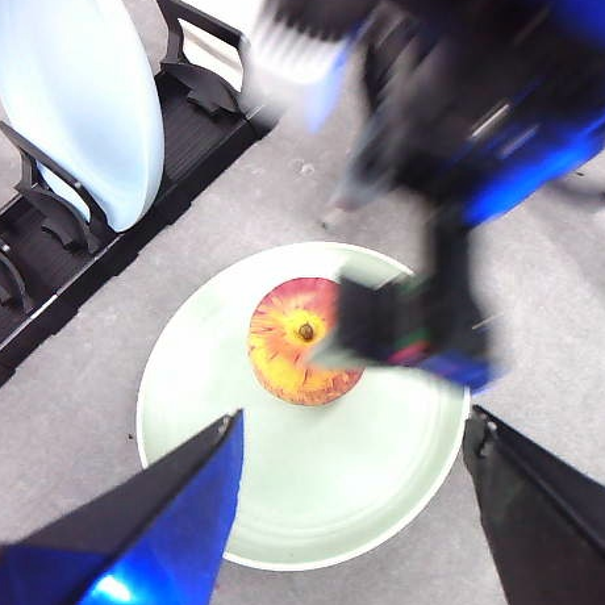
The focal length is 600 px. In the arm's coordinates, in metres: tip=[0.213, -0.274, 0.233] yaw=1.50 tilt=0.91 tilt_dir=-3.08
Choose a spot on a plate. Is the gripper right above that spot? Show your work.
Plate: pixel (341, 471)
Going straight down, the gripper lands at: (430, 565)
Offset right in the image ≈ -0.047 m
Offset up in the image ≈ 0.050 m
Image right, in the arm's axes = (cos(yaw), sin(yaw)) = (cos(1.50), sin(1.50)) = (0.071, 0.997)
Image up, in the arm's axes = (-sin(yaw), cos(yaw)) = (-0.997, 0.071)
Move = offset right · image right + offset up · image up = -0.047 · (0.071, 0.997) + 0.050 · (-0.997, 0.071) = (-0.053, -0.043) m
Target = tip + move = (0.213, -0.274) + (-0.053, -0.043) = (0.160, -0.317) m
Distance to move = √((-0.053)² + (-0.043)²) = 0.068 m
Lined up (within 0.02 m)? 0.068 ≥ 0.02, so no
